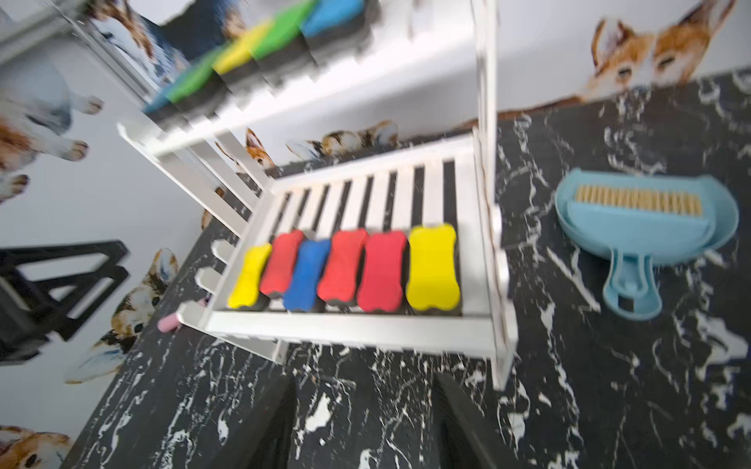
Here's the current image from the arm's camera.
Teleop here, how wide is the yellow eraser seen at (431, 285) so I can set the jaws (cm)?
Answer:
3.4 cm
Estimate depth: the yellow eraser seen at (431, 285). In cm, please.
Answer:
19.8 cm
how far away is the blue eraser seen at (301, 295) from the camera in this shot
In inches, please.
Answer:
9.4 in
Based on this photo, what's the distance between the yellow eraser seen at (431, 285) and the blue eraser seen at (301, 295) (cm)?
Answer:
11.7 cm
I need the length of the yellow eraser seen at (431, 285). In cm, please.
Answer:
6.6 cm
